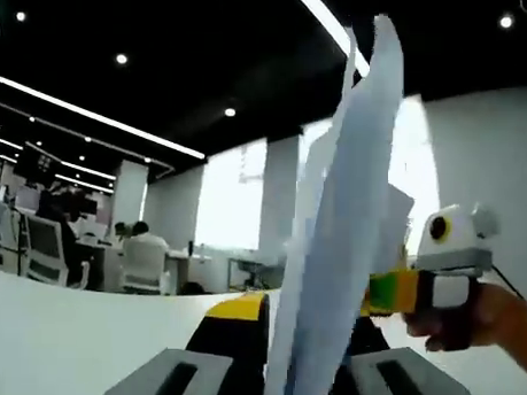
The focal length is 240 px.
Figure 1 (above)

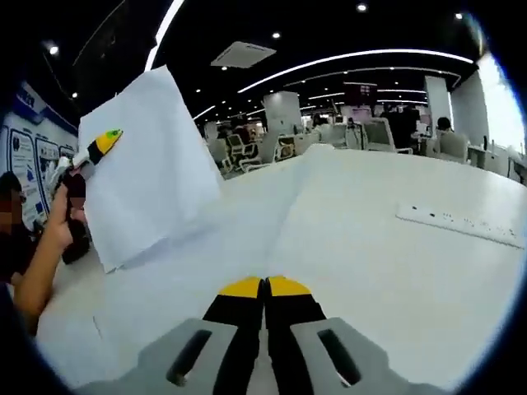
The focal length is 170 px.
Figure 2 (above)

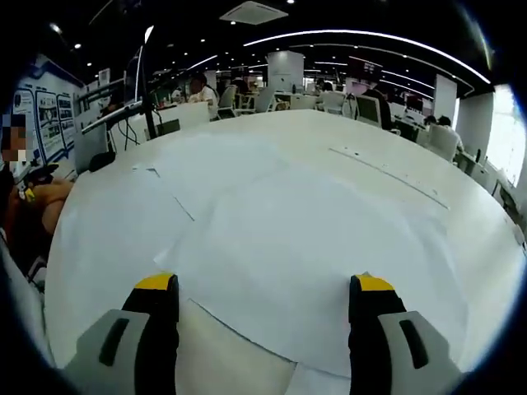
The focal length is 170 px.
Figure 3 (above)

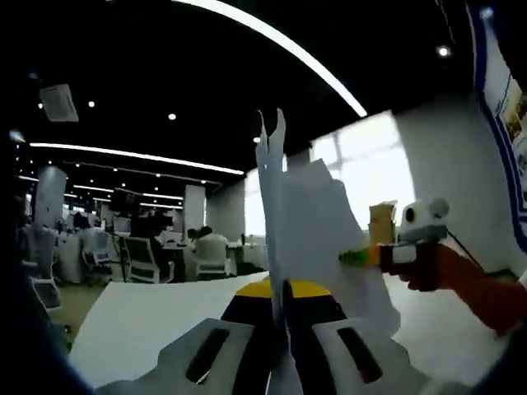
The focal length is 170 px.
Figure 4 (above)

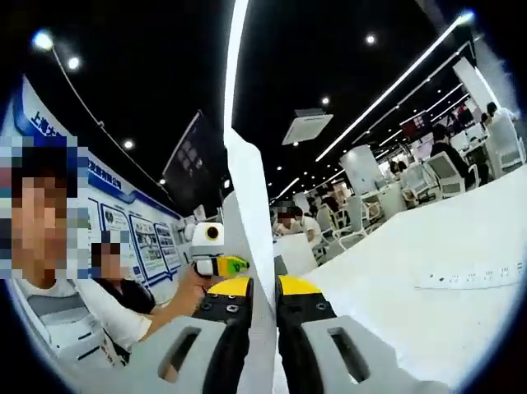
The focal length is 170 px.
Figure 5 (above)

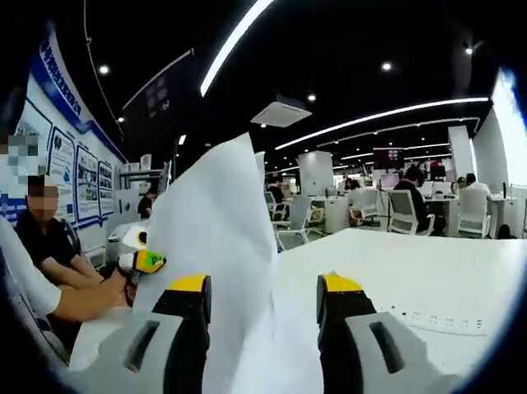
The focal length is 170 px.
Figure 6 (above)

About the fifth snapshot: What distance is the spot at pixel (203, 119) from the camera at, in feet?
About 2.4 feet
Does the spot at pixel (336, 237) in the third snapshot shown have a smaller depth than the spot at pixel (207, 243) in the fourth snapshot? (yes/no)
Yes
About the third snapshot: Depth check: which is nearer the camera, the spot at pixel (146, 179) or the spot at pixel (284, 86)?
The spot at pixel (146, 179)
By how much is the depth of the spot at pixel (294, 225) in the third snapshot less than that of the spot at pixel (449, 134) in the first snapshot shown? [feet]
5.6 feet
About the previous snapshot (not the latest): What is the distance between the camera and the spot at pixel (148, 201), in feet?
About 10.5 feet
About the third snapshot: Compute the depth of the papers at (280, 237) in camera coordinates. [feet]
About 0.5 feet
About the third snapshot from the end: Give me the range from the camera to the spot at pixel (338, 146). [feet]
About 9.3 feet
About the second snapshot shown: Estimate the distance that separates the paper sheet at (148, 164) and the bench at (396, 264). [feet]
About 1.0 feet
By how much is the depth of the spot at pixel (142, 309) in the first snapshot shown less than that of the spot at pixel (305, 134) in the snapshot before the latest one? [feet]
9.2 feet
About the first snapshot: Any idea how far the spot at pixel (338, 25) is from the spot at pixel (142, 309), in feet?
About 6.6 feet
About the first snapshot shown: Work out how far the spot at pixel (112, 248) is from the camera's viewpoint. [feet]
About 7.7 feet
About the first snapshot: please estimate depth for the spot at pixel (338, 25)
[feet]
About 4.6 feet
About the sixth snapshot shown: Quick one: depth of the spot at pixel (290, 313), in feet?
About 1.0 feet
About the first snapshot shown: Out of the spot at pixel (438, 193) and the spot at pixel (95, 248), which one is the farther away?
The spot at pixel (95, 248)
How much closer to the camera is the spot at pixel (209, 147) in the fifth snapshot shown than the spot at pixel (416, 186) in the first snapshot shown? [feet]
4.4 feet
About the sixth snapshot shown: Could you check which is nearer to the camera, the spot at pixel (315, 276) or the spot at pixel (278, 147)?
The spot at pixel (315, 276)
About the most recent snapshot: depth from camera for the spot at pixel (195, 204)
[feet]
About 0.6 feet
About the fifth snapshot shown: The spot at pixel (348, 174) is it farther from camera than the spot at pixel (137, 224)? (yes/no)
Yes
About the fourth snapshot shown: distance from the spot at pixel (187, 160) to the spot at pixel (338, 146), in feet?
About 10.7 feet
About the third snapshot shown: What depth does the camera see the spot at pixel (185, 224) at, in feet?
About 0.5 feet
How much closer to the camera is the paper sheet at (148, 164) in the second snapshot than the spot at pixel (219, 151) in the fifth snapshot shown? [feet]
1.8 feet
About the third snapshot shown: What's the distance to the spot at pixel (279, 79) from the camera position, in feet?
About 14.3 feet
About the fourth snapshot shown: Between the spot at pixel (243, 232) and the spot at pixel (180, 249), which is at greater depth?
The spot at pixel (243, 232)
